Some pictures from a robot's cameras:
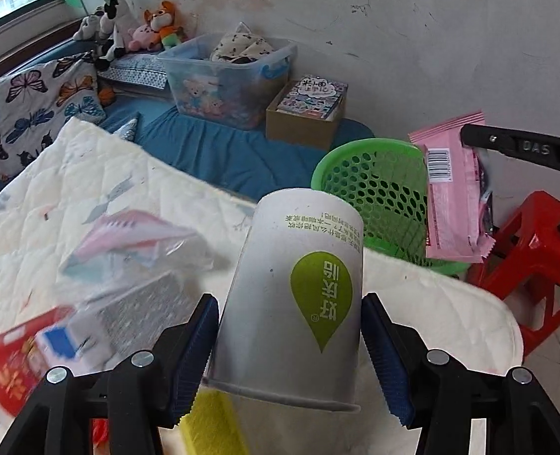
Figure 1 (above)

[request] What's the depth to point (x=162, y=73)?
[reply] 1.054 m
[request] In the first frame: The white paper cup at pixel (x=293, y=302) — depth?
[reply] 0.094 m
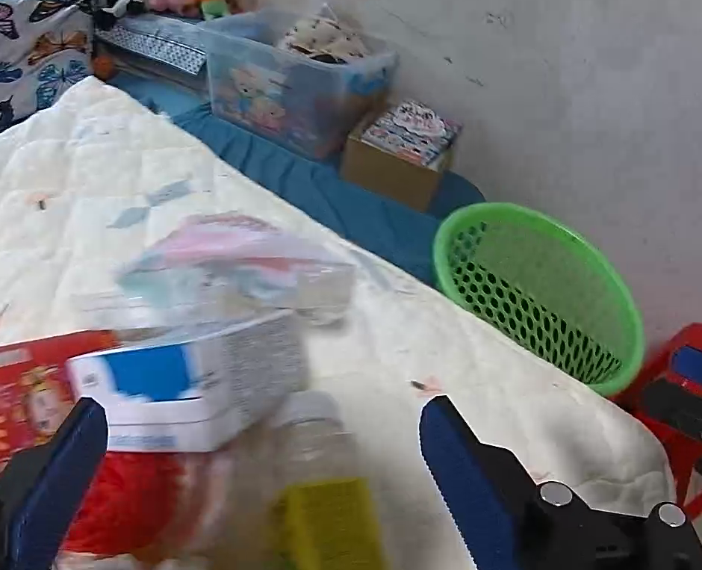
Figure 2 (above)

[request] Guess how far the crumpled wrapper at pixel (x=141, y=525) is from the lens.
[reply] 0.151 m
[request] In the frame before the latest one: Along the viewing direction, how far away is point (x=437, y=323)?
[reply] 0.242 m
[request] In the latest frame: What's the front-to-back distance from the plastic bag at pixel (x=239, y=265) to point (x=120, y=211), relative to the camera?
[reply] 0.127 m
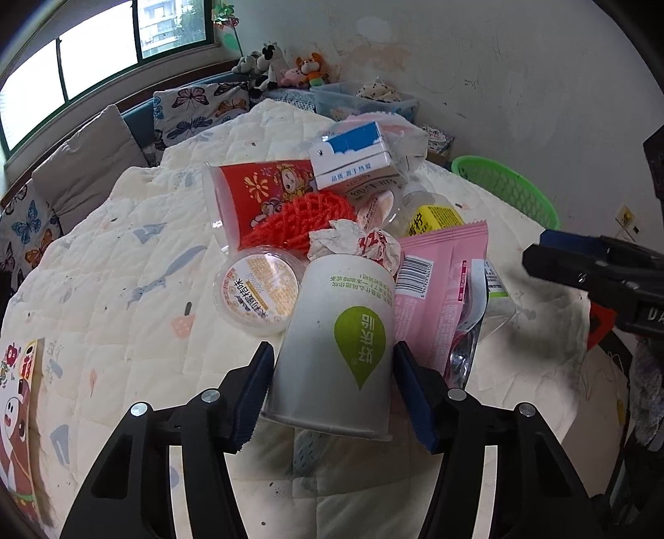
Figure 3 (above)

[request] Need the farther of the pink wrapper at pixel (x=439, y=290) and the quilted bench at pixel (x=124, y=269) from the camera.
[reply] the quilted bench
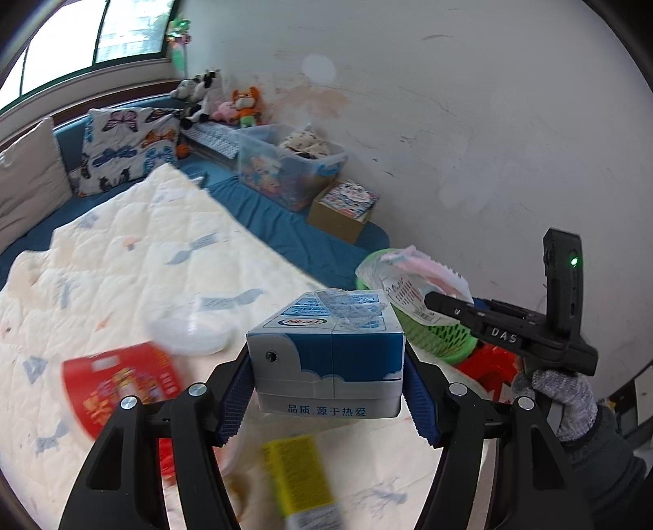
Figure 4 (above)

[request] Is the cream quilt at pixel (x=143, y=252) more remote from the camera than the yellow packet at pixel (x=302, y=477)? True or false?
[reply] true
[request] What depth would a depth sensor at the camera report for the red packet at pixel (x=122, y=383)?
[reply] 0.129 m
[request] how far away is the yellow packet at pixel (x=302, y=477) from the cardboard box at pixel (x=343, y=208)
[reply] 0.925 m
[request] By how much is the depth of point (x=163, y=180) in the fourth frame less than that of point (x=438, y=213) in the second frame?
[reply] 0.600 m
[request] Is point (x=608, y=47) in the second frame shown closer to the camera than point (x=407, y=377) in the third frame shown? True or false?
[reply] false
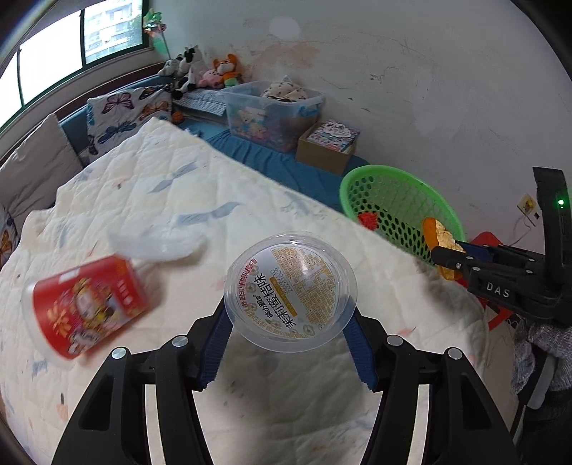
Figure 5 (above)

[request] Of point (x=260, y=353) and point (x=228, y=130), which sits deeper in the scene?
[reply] point (x=228, y=130)
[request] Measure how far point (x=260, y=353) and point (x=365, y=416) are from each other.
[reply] 0.106 m
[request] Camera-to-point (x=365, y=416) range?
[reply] 0.131 m
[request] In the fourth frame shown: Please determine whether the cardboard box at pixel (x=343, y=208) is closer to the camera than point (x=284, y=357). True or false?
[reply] false
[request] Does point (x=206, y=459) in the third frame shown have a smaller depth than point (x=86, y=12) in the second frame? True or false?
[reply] true
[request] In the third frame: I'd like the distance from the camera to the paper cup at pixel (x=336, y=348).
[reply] 0.094 m
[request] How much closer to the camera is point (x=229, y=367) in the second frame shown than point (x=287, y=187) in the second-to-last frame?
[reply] 0.767 m
